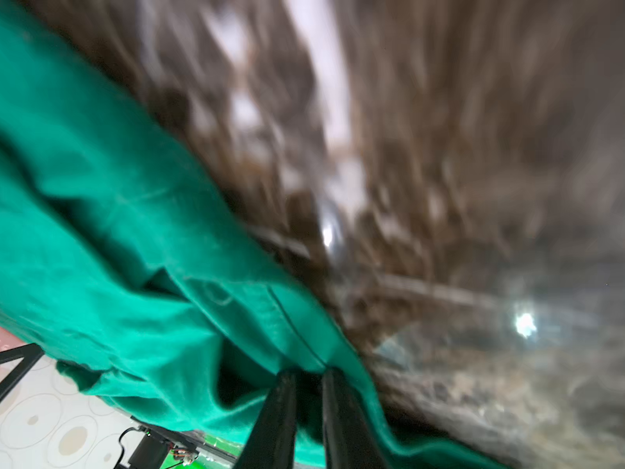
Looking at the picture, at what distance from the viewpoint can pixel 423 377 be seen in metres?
0.079

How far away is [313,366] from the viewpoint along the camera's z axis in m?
0.082

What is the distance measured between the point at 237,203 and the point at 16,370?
1.485 ft

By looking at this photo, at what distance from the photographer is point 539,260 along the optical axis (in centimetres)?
4.4

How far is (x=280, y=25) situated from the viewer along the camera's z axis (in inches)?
1.43

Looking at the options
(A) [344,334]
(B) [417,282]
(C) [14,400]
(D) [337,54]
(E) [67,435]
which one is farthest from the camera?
(E) [67,435]

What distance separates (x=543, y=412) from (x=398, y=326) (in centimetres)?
4.4

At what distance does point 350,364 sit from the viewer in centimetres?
7.8

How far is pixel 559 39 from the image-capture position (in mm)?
28

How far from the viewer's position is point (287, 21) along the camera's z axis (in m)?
0.036

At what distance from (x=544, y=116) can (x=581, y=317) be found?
0.038 metres

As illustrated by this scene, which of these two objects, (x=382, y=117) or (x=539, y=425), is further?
(x=539, y=425)

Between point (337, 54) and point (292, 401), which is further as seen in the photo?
point (292, 401)

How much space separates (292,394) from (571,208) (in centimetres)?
7.5

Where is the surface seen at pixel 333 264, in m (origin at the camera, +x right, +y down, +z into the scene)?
(0.005, 0.007, 0.062)

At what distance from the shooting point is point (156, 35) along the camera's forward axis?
0.043m

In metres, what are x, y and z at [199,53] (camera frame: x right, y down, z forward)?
(-0.019, -0.028, 0.042)

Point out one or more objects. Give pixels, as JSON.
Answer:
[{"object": "green hem", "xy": [98, 244]}]
